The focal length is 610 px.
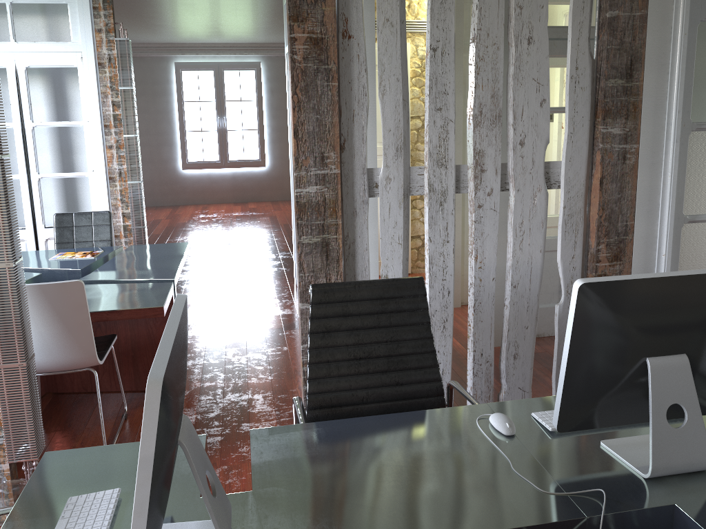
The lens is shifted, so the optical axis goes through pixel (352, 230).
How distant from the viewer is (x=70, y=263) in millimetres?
4161

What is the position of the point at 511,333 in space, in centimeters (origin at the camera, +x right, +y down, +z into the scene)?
(69, 45, 267)

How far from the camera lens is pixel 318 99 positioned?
2301 mm

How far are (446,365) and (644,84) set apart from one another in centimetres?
144

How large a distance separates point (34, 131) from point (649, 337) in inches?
214

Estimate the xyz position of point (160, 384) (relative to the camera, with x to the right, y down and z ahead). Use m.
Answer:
(-0.29, 0.23, 0.92)

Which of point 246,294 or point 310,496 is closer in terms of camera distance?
point 310,496

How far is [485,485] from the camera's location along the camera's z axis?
1442mm

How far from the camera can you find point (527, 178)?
256 centimetres

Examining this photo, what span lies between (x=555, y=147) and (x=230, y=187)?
7.10 meters

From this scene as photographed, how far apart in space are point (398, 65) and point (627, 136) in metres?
1.03

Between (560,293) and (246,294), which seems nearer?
(560,293)

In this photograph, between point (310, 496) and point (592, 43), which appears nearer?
point (310, 496)

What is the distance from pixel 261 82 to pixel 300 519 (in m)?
10.9

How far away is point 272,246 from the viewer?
7797 millimetres

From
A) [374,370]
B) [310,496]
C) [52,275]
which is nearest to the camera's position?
[310,496]

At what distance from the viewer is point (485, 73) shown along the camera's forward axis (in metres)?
2.45

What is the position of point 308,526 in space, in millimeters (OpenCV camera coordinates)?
(-96, 637, 1312)

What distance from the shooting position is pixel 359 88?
2.36m

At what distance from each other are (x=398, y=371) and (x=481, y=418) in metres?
0.46

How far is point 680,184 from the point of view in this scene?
2699 millimetres

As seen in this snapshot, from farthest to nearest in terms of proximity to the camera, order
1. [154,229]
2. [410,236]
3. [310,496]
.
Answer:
[154,229] > [410,236] > [310,496]

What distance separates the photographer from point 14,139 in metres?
5.40
